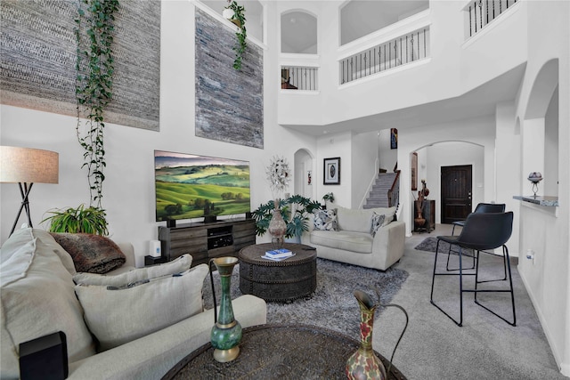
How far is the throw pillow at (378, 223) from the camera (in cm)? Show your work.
Edge pixels: (377, 212), (373, 237)
True span ≈ 36.9 cm
Span in the image = sqrt((377 - 373)^2 + (237 - 212)^2) = 25 px
Focal length ≈ 250 px
Depth = focal length * true span / span in the image = 250 * 36.9 / 25 = 369.0 cm
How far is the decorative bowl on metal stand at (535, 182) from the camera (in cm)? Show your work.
Edge pixels: (540, 173), (533, 196)
True span ≈ 23.9 cm
Span in the image = sqrt((540 - 533)^2 + (196 - 173)^2) = 24 px
Depth = focal length * true span / span in the image = 250 * 23.9 / 24 = 249.0 cm
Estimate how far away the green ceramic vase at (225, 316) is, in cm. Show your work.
Edge pixels: (226, 257), (226, 363)
True span ≈ 36.4 cm
Span in the image = 363 - 257 = 106 px
Depth = focal length * true span / span in the image = 250 * 36.4 / 106 = 85.8 cm
